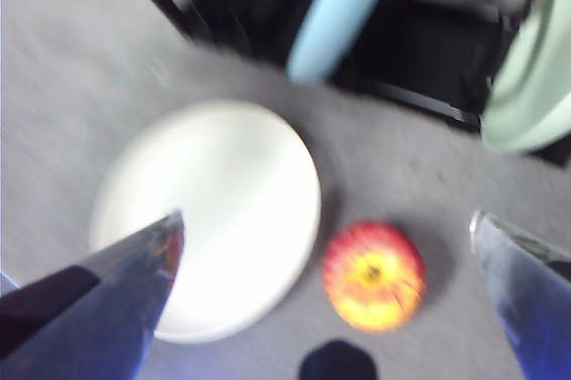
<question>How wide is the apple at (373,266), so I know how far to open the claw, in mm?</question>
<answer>A grasp on the apple at (373,266) requires a jaw opening of about 65 millimeters.</answer>
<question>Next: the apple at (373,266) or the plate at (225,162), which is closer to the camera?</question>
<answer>From the camera's viewpoint, the closer of the apple at (373,266) and the plate at (225,162) is the apple.</answer>
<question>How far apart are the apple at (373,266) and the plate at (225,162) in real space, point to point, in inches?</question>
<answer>The straight-line distance between the apple at (373,266) and the plate at (225,162) is 7.3 inches.</answer>
